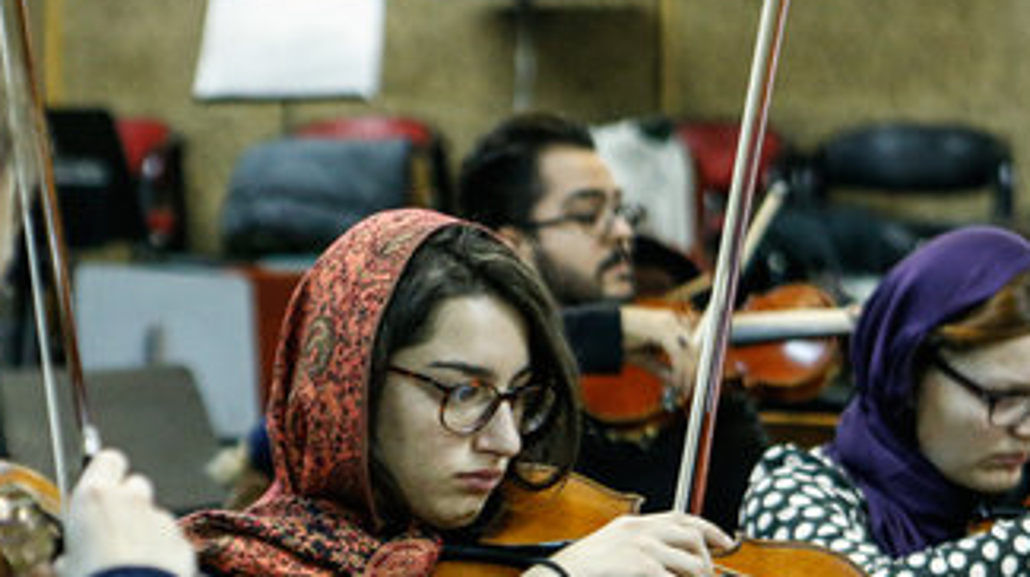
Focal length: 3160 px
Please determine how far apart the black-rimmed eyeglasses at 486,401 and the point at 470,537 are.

0.11 metres

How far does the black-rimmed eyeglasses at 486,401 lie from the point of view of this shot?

2.43 metres

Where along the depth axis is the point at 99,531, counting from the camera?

1.92 metres

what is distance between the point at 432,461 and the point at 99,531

0.55 metres

